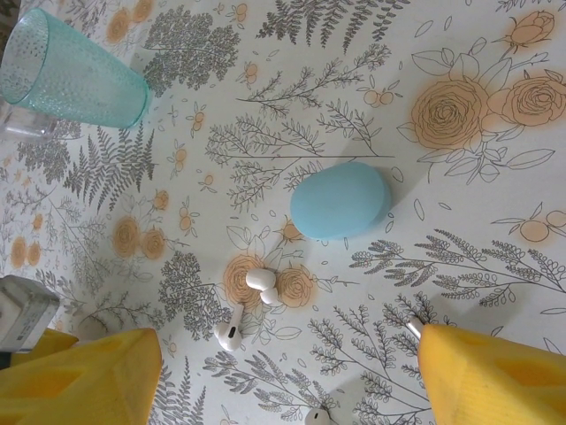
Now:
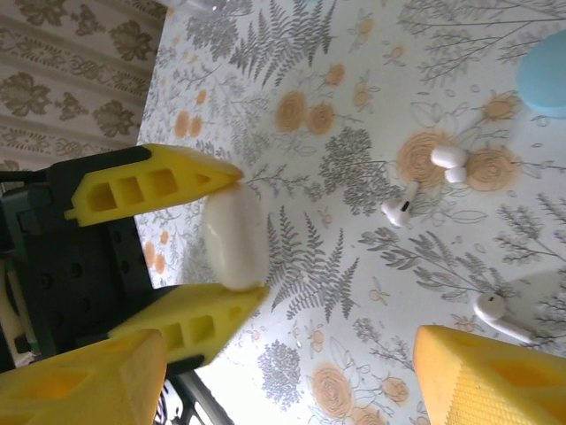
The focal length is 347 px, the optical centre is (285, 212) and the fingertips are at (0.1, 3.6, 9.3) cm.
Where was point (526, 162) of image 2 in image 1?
[320, 278]
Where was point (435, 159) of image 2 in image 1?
[250, 283]
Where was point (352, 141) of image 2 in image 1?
[183, 265]
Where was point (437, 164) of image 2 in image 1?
[252, 287]
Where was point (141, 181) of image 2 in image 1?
out of view
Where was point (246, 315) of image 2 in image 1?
out of view
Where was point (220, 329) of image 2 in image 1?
out of view
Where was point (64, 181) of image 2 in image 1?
out of view
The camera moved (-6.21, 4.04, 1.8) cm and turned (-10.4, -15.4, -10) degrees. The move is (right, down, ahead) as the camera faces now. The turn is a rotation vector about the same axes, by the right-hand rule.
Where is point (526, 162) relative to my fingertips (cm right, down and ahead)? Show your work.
In image 1: (320, 278)
Lens distortion: small
With the camera's turn undone = (320, 278) rotated by (10.4, 15.4, 10) degrees = (410, 230)
Disparity in x = 410 - 526 = -116 px
Pixels from centre = 410 - 285 = 125 px
Depth = (focal length · move right - pixels from centre · move ahead) / disparity = (347 · (-6.21) - 125 · 1.8) / (-116) = (-2154.87 - 225) / (-116) = -2379.87 / (-116) = 20.5 cm
Right of the camera ≈ 14.5 cm
Down from the camera ≈ -3.0 cm
From the fingertips = (right, down, depth) - fingertips = (14.5, -3.0, 20.5) - (0.1, 3.6, 9.3) = (14.4, -6.6, 11.2) cm
Would closing now pinch that exact spot? no
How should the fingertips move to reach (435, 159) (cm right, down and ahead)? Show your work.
In image 1: (250, 283)
Lens distortion: small
With the camera's turn undone = (250, 283) rotated by (10.4, 15.4, 10) degrees = (337, 220)
Disparity in x = 337 - 435 = -98 px
Pixels from centre = 337 - 285 = 52 px
Depth = (focal length · move right - pixels from centre · move ahead) / disparity = (347 · (-6.21) - 52 · 1.8) / (-98) = (-2154.87 - 93.6) / (-98) = -2248.47 / (-98) = 22.9 cm
Right of the camera = (x - centre x) · depth / focal length = (435 - 285) · 22.9 / 347 = 9.9 cm
Down from the camera = (y - centre y) · depth / focal length = (159 - 212) · 22.9 / 347 = -3.5 cm
From the fingertips = (right, down, depth) - fingertips = (9.9, -3.5, 22.9) - (0.1, 3.6, 9.3) = (9.8, -7.1, 13.6) cm
Would closing now pinch that exact spot? no
